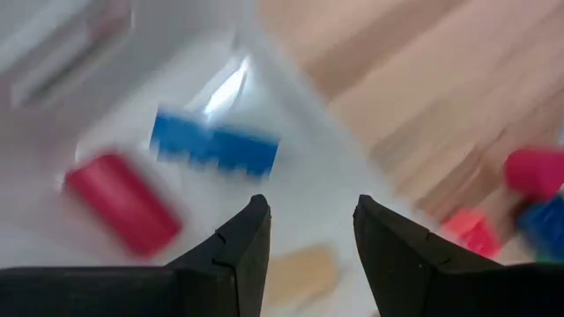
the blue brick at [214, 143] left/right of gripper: left
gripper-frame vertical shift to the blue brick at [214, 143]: up: 1.3cm
